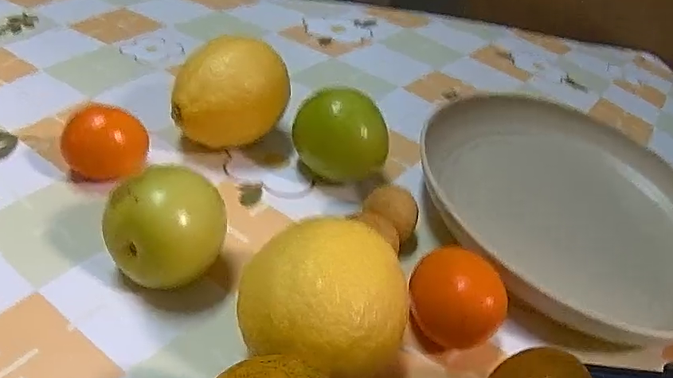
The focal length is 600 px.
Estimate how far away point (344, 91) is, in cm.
27.8
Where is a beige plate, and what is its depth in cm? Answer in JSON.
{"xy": [600, 236], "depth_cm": 28.9}
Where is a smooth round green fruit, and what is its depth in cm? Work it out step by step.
Location: (338, 125)
Edges: (292, 135), (388, 135)
Apparent size = 388 − 292 = 96 px
True size ≈ 4.6 cm
Depth = focal length × true size / apparent size = 600 × 4.6 / 96 = 28.8 cm
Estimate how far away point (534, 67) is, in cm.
45.7
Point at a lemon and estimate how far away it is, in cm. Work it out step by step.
Location: (232, 89)
Edges: (172, 92), (290, 92)
Apparent size = 290 − 172 = 118 px
True size ≈ 5.8 cm
Depth = focal length × true size / apparent size = 600 × 5.8 / 118 = 29.5 cm
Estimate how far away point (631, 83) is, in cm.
48.4
